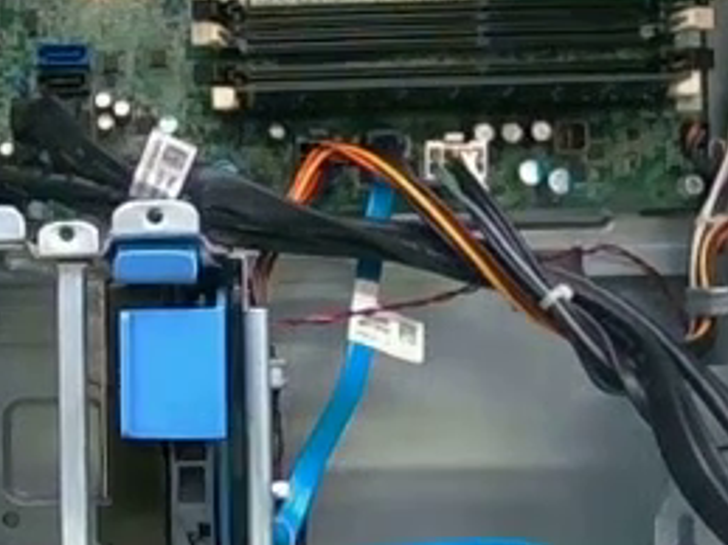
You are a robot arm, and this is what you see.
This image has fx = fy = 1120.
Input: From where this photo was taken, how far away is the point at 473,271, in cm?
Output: I'd say 32.2 cm.
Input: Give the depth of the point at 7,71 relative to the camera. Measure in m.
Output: It's roughly 0.356 m from the lens.
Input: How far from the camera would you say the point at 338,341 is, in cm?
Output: About 37.9 cm from the camera.
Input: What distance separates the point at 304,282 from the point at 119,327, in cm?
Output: approx 10.4 cm
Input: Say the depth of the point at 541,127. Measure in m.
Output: It's about 0.366 m away.
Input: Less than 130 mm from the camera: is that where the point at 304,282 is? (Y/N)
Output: N.
